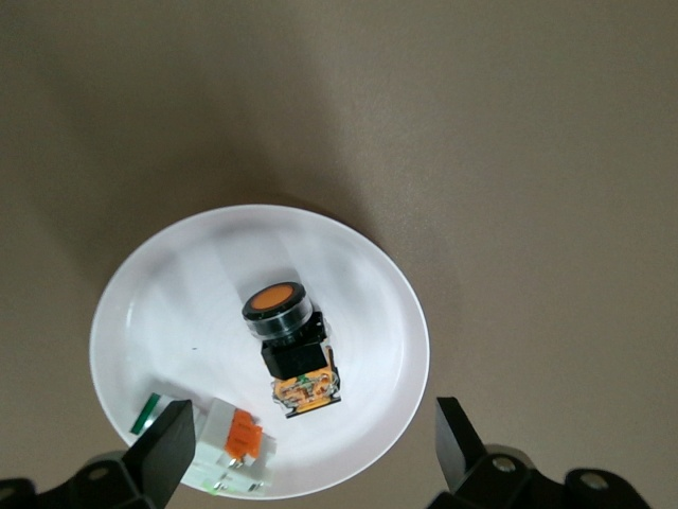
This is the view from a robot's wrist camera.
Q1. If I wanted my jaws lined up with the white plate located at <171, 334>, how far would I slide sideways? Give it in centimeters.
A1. 8.5 centimeters left

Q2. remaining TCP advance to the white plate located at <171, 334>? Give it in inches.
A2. Around 2.8 inches

